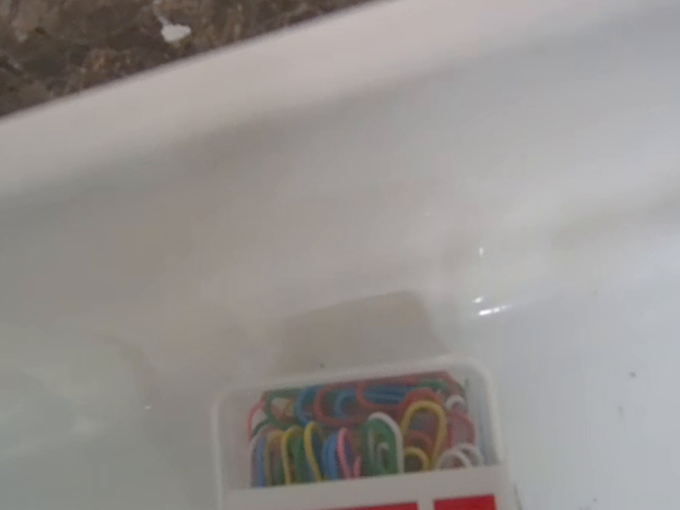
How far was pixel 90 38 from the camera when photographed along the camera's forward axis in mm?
132

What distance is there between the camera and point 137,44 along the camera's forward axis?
131 millimetres

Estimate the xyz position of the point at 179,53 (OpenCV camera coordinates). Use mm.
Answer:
(-38, -44, 129)

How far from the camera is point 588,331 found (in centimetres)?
10.5

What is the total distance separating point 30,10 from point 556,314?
0.143 m

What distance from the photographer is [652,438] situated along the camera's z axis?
0.327 feet

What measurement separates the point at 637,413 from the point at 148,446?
0.342ft

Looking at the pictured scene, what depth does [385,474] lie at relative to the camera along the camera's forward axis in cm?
8.4

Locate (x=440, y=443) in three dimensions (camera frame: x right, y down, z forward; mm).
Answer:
(18, 31, 86)

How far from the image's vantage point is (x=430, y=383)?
9.1cm

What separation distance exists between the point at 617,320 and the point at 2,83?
153mm

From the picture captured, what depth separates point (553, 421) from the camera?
102 mm

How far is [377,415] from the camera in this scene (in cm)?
9.0

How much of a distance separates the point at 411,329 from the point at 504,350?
2.0 centimetres

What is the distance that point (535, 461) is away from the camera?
101mm

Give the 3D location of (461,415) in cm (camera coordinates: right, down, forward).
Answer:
(2.2, 2.7, 8.8)
